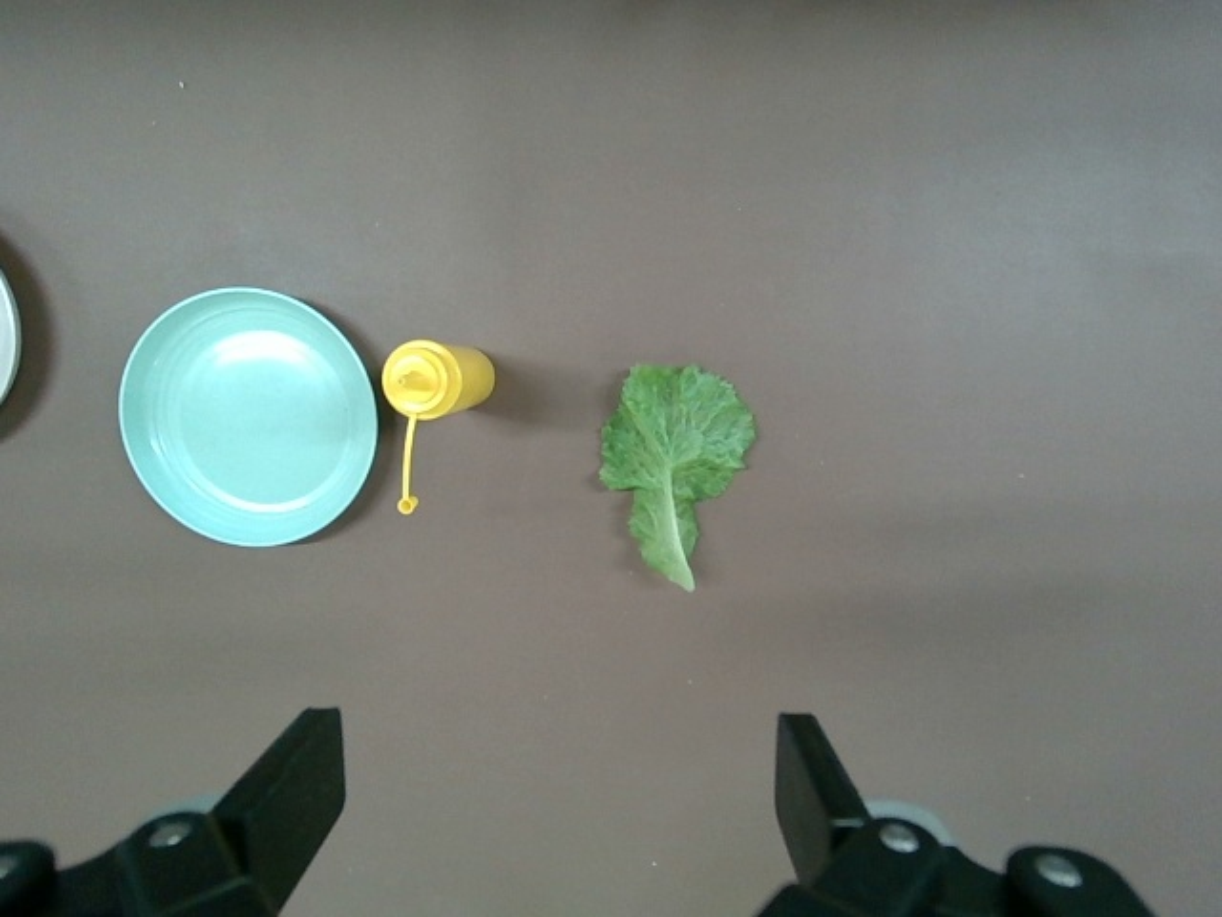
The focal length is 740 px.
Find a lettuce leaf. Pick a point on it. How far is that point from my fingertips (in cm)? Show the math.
Where the fingertips would meet: at (566, 730), depth ~ 16.4 cm
Lettuce leaf: at (680, 428), depth ~ 56.6 cm
Forward = object depth - fingertip depth = 56.6 - 16.4 = 40.2 cm
Right of the fingertips ~ 6.1 cm
Down from the fingertips ~ -8.5 cm
Total distance = sqrt(forward**2 + right**2 + down**2) = sqrt(40.2**2 + 6.1**2 + (-8.5)**2) = 41.5 cm
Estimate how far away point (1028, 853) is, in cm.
10.1
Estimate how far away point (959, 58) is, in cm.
54.4
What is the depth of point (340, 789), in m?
0.152
